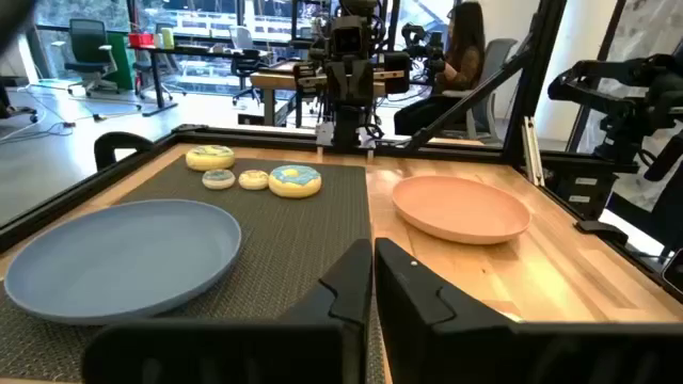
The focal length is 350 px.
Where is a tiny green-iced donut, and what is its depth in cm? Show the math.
Position in the image: (295, 180)
Opposite edges: (269, 181), (321, 181)
Span in pixels = 321 - 269 = 52 px
Real span ≈ 7.7 cm
Depth = focal length * real span / span in pixels = 350 * 7.7 / 52 = 51.8 cm
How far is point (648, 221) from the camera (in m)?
2.179
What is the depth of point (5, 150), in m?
2.635
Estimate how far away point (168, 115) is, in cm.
356.4
